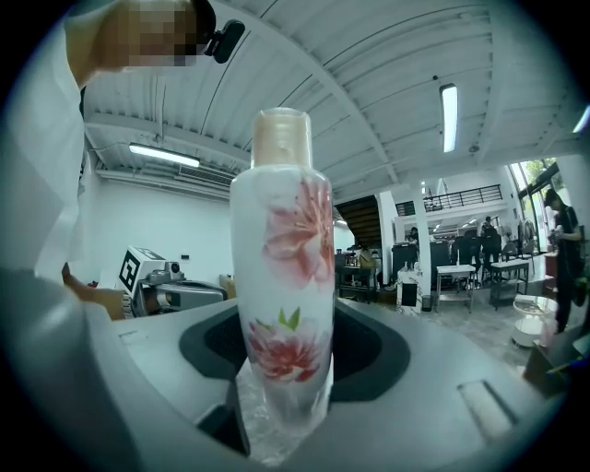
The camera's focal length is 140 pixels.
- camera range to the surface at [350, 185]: 3.55 m.
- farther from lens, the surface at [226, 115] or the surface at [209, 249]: The surface at [209, 249].
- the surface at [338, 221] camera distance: 6.25 m.
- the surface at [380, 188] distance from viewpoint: 3.02 m.
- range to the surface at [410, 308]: 1.94 m.
